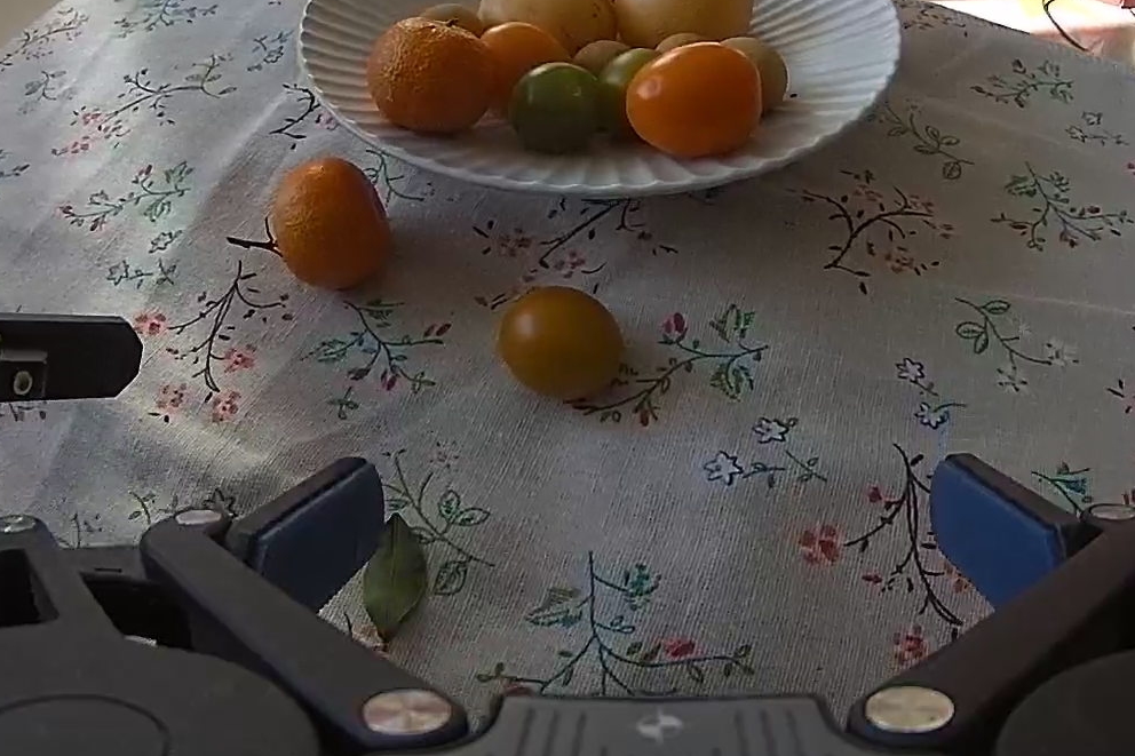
Check this for me: is the glossy orange tomato at 698,100 wider than 2.5 in? Return a boolean.
=> False
Please state how far the plate at 825,13 has to travel left/right, up/down and forward/back, in directions relative to the camera, to get to the glossy orange tomato at 698,100.
=> 2.0 in left, 1.9 in down, 3.0 in back.
